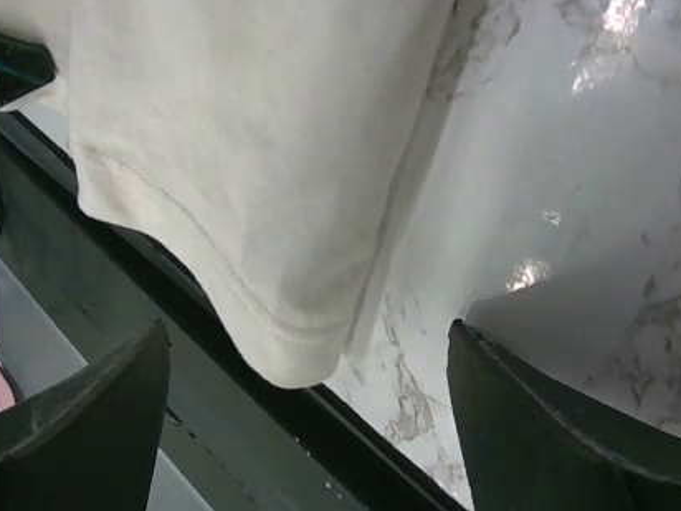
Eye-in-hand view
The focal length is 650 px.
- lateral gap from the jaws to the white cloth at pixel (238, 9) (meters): left 0.015
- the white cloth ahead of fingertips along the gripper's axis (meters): 0.050
